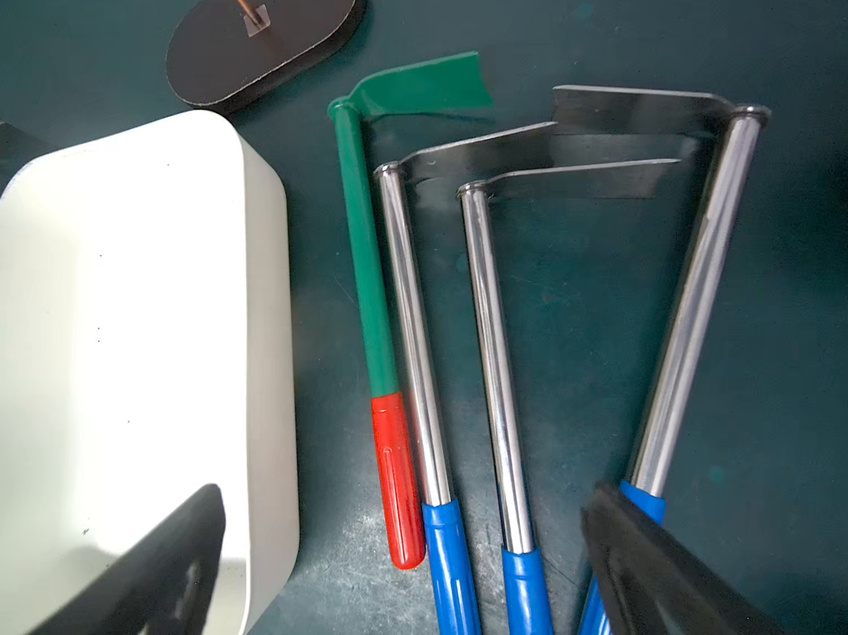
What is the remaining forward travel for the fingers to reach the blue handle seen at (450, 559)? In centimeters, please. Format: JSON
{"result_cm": 8.8}
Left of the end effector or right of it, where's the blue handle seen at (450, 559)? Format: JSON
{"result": "right"}
